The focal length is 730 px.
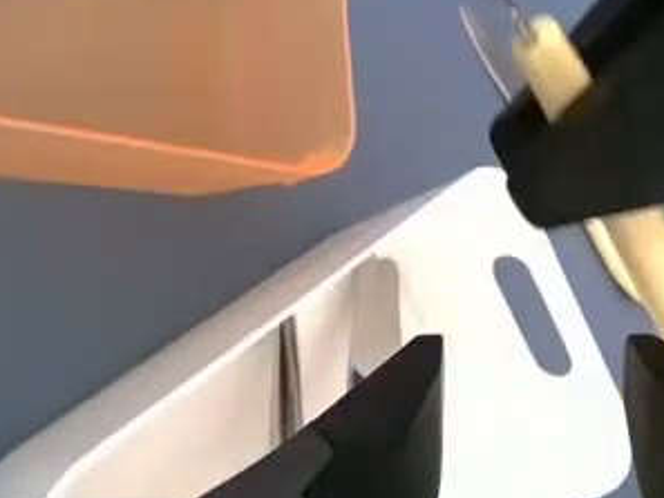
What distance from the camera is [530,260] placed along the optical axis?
27.1 centimetres

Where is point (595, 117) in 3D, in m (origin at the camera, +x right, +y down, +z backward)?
(0.038, -0.019, -0.101)

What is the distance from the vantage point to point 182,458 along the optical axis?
25.0cm

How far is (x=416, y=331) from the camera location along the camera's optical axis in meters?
0.32

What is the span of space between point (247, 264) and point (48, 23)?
4.08 inches

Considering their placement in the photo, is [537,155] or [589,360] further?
[589,360]

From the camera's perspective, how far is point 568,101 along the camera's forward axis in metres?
0.10

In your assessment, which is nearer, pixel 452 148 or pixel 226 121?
pixel 226 121

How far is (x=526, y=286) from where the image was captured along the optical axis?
0.972 feet

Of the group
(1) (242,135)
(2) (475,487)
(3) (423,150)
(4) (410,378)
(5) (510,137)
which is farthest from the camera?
(3) (423,150)

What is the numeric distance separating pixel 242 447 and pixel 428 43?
8.58 inches

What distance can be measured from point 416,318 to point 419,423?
0.24 metres

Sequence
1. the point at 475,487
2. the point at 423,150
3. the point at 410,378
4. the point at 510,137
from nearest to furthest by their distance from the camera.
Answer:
the point at 410,378 < the point at 510,137 < the point at 475,487 < the point at 423,150

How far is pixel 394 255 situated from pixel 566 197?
7.94 inches

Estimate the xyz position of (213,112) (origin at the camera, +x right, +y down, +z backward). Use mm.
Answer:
(-43, -51, -281)

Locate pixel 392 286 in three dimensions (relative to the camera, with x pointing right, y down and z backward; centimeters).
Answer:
(2.7, 1.6, -30.9)

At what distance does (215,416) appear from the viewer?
259mm

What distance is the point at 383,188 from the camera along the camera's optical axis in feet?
1.09

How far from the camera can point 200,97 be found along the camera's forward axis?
27.8 cm

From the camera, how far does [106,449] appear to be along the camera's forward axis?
0.16m

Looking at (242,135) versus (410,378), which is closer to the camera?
(410,378)

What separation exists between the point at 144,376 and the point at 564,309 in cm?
15.3

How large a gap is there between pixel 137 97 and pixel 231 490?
22.0cm
